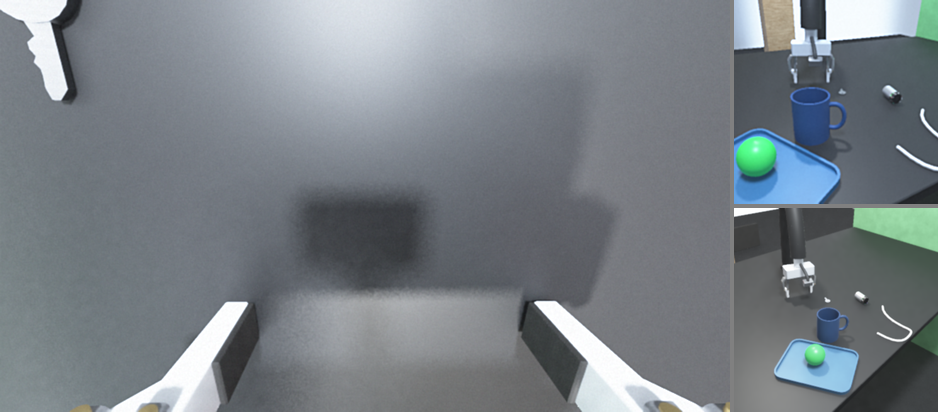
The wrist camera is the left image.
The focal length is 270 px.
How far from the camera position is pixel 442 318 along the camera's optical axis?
10.4 centimetres

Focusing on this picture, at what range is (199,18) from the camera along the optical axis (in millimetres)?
72

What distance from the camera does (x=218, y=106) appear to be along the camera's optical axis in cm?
7.9

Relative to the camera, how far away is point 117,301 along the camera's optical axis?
99 millimetres

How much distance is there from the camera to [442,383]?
0.115 m

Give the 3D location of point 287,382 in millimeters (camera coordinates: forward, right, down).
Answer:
(113, -32, 74)

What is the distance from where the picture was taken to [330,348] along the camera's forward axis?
0.108 meters

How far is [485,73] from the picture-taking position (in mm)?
78

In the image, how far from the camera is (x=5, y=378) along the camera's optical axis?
110mm

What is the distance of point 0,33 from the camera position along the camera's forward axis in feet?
0.238

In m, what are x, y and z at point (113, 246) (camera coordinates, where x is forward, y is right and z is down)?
(0.093, -0.086, 0.014)

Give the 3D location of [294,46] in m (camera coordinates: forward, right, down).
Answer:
(0.075, -0.020, -0.044)
